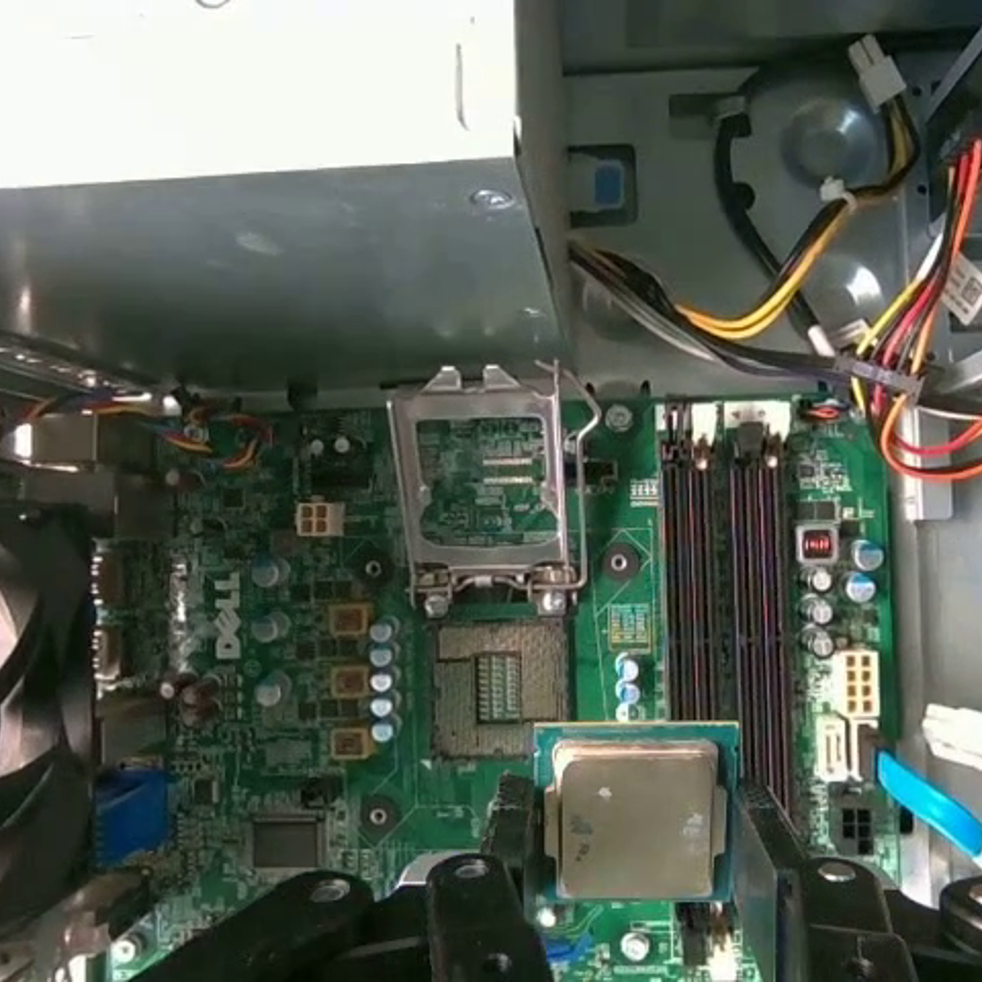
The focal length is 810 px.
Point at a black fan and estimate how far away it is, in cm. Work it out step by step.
Pixel: (9, 563)
Edges: (9, 504), (9, 929)
Span in the image = 929 - 504 = 425 px
Physical span ≈ 9.2 cm
Distance from the camera = focal length * physical span / span in the image = 810 * 9.2 / 425 = 17.5 cm
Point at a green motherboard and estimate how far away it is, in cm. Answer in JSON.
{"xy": [348, 727], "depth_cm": 24.4}
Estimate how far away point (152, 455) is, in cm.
24.5
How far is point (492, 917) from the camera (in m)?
0.092
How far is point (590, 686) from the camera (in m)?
0.243
